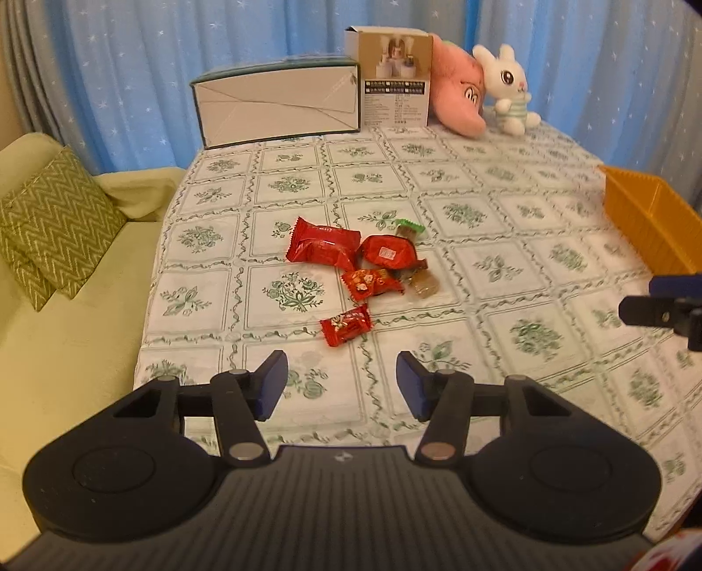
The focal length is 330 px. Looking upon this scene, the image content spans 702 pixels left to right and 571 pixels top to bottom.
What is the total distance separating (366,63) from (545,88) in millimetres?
625

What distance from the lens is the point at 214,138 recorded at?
1.622 ft

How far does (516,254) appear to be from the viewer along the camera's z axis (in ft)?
1.049

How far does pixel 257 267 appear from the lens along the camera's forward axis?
31.0cm

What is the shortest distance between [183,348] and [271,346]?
0.076 metres

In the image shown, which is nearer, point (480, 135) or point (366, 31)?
point (366, 31)

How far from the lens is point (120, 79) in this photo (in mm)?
745

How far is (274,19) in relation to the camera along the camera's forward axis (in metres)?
0.646

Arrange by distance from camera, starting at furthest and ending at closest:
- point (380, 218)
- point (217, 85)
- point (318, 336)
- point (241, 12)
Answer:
point (241, 12) → point (217, 85) → point (380, 218) → point (318, 336)

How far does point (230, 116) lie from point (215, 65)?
438 millimetres

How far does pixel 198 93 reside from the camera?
435 millimetres

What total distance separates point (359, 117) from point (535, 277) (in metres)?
0.395

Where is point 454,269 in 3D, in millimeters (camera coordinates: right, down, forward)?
(108, -8, 305)

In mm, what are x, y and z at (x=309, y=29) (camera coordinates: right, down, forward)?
(-88, -659, 688)

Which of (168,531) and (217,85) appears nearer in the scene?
(168,531)

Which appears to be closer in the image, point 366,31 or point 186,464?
point 186,464

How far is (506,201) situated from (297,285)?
0.292 m

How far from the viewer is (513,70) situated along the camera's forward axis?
47.9 centimetres

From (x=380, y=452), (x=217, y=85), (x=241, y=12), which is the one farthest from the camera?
(x=241, y=12)

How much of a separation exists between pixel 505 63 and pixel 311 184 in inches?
18.46

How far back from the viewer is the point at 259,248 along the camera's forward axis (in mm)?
328

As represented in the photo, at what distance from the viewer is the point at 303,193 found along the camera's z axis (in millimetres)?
391

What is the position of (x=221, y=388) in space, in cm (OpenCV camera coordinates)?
(-3.5, 3.2, 8.6)
